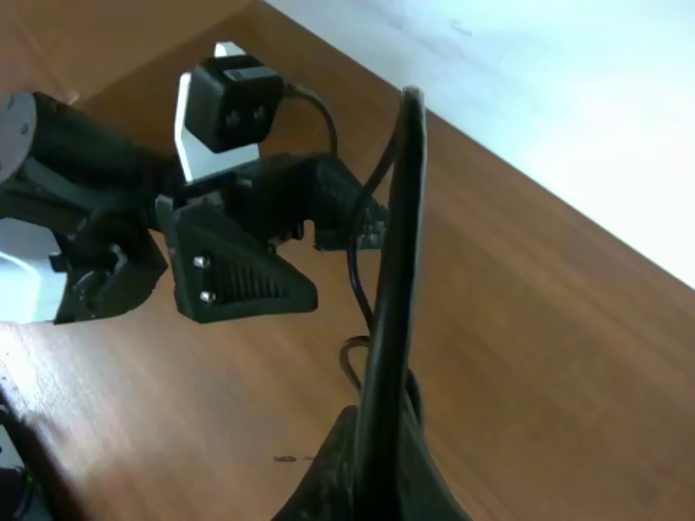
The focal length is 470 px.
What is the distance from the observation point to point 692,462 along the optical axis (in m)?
0.50

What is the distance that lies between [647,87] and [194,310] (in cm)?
51.3

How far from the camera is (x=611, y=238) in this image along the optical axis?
65.1cm

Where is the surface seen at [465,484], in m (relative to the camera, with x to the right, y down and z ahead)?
(0.132, 0.249, 0.515)

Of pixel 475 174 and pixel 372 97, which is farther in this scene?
pixel 372 97

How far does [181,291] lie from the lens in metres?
0.25

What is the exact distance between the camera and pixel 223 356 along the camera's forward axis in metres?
0.62

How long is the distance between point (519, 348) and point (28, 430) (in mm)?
613

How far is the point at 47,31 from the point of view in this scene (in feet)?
2.61

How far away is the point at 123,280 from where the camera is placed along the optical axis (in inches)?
12.99

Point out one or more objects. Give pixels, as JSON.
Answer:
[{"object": "cable", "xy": [354, 258]}]

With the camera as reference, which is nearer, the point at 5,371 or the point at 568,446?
the point at 568,446

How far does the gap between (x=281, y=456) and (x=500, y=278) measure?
14.22 inches

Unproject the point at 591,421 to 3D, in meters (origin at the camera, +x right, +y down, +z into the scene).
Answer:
(0.287, 0.190, 0.534)

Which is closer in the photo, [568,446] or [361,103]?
[568,446]

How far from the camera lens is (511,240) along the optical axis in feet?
2.18

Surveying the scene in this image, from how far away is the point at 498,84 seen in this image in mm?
648

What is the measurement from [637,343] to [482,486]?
0.887 feet
